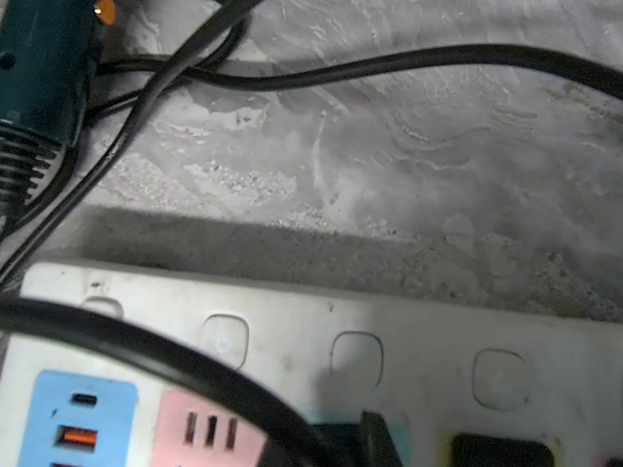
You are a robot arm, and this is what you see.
**How far off is the spot at (406, 320) from whoever took this picture? No need to be exact.**
About 5 inches.

**Which is the more faraway one, the spot at (494, 25) or the spot at (197, 302)?**
The spot at (494, 25).

**Give the depth of the spot at (273, 167) relative to the camera. No need to be exact.**
About 7 inches.

